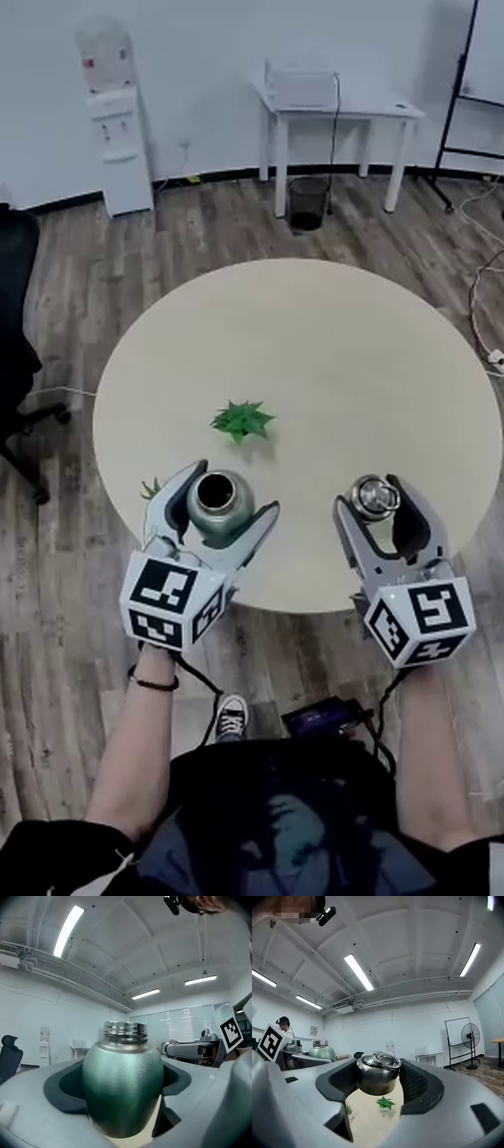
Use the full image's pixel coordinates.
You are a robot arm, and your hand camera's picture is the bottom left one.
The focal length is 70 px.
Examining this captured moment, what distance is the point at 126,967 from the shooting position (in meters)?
2.448

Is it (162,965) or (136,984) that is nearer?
(162,965)

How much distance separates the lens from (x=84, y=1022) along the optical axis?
2558 mm

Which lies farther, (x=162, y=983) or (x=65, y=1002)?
(x=162, y=983)

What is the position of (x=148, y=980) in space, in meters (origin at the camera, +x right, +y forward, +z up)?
(0.979, 2.907, 1.788)

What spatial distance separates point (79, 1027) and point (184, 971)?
435.0 cm

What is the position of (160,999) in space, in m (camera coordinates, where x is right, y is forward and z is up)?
(1.792, 3.572, 1.174)

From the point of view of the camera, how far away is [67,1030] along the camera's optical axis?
202.0 centimetres

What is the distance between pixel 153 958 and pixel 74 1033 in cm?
374.0

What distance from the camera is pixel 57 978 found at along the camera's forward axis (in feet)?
4.876

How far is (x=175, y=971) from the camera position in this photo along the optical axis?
2.211 meters

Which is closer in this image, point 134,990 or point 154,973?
point 154,973

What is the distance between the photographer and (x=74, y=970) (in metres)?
2.030

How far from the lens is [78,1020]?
2350 millimetres

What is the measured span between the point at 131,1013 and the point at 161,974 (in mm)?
2717

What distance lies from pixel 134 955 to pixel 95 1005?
2.415 m

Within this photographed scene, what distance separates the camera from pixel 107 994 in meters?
3.413
